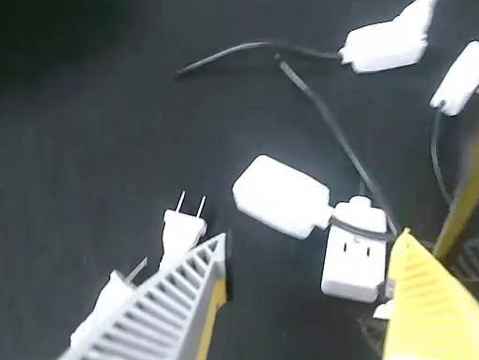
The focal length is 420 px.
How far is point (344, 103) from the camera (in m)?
0.31
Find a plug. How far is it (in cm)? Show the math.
Pixel: (394, 44)
Endpoints: (390, 21), (417, 62)
Size in the image = sqrt((417 - 390)**2 + (62 - 21)**2) = 49 px
True size ~ 3.6 cm
Distance from the camera = focal length * true size / size in the image = 420 * 3.6 / 49 = 30.9 cm
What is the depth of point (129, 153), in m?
0.29
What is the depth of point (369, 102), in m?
0.31
